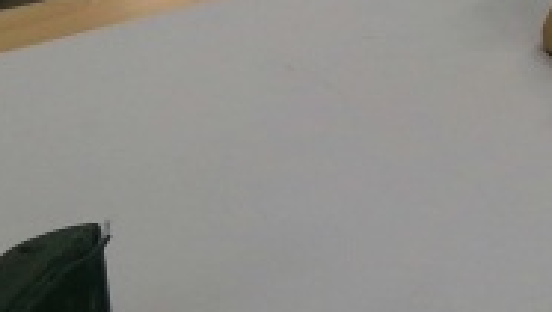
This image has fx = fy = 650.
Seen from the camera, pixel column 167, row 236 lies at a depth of 27.3cm.
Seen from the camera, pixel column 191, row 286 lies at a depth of 25.0cm.
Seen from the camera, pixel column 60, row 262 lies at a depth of 8.4cm.
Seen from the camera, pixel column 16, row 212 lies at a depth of 28.3cm.
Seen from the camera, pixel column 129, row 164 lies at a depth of 30.8cm.
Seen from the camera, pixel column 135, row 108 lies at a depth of 34.4cm.
